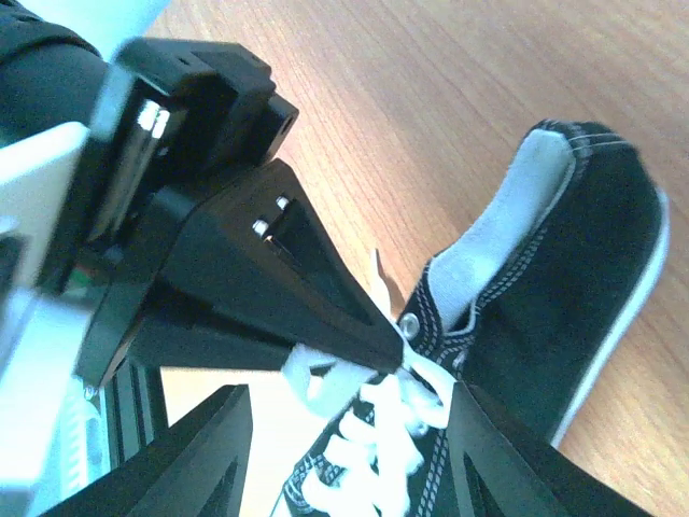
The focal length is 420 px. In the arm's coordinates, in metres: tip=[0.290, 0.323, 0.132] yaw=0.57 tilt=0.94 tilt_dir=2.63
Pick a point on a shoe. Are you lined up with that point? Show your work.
Shoe: at (522, 309)
Spot straight below the gripper: (492, 409)
Gap right in the picture ≈ 0.024 m
Gap up in the picture ≈ 0.037 m
Picture right, in the arm's axes = (cos(yaw), sin(yaw)) = (cos(0.57), sin(0.57)) = (0.842, 0.540)
Picture up, in the arm's axes = (-sin(yaw), cos(yaw)) = (-0.540, 0.842)
Move = gap right · picture right + gap up · picture up = 0.024 · (0.842, 0.540) + 0.037 · (-0.540, 0.842) = (0.000, 0.044) m
Target = tip + move = (0.290, 0.323) + (0.000, 0.044) = (0.290, 0.367) m
Length of the move = √(0.000² + 0.044²) = 0.044 m
Lined up (within 0.02 m)? 0.044 ≥ 0.02, so no
